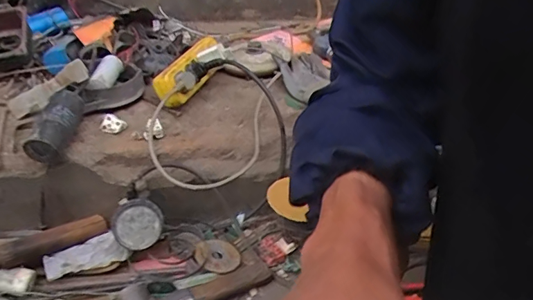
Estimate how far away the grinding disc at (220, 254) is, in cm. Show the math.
Edges: (193, 256), (241, 256)
True size ≈ 7.0 cm
Size in the image = 241 − 193 = 48 px
Focal length ≈ 460 px
Depth = focal length × true size / size in the image = 460 × 7.0 / 48 = 67.1 cm
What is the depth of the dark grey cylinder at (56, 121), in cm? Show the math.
Edges: (77, 91), (37, 161)
True size ≈ 11.8 cm
Size in the image = √((77 − 37)² + (161 − 91)²) = 81 px
Depth = focal length × true size / size in the image = 460 × 11.8 / 81 = 67.0 cm
